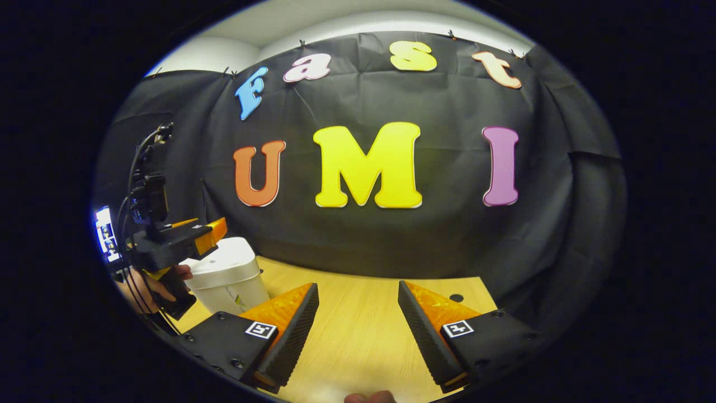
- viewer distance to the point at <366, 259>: 659mm
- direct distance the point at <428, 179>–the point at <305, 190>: 425mm
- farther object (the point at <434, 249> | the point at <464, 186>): the point at <434, 249>
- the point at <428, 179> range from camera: 518mm
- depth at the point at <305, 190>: 624mm
